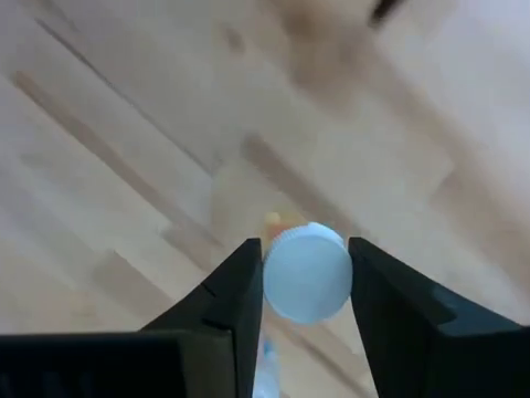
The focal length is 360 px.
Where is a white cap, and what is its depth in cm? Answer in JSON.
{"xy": [307, 275], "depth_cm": 9.9}
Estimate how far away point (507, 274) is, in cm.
26.2
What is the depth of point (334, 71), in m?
0.254
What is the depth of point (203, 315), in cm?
6.3
